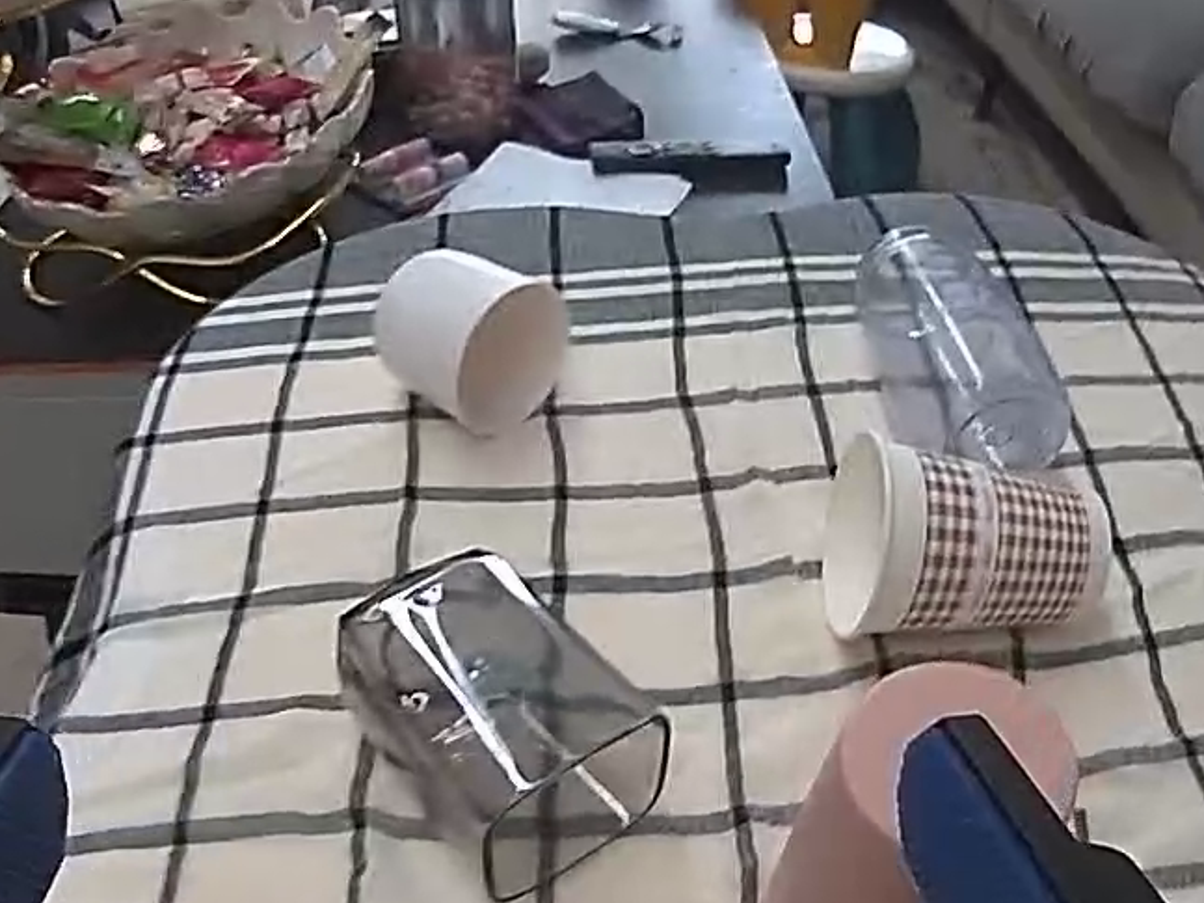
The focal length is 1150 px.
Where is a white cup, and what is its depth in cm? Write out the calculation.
Pixel: (473, 336)
Edges: (374, 310), (563, 375)
Size in the image = √((563 - 374)² + (375 - 310)²) = 200 px
Actual size ≈ 8.7 cm
Distance from the camera = focal length · actual size / size in the image = 1150 · 8.7 / 200 = 50.0 cm
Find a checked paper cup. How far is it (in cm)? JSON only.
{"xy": [972, 535], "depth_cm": 35.4}
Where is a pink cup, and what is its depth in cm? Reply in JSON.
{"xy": [869, 870], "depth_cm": 23.0}
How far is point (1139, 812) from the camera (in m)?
0.320
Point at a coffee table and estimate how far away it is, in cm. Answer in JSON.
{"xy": [728, 77], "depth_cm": 103.1}
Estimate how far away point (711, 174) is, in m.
0.860
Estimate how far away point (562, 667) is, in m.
0.326
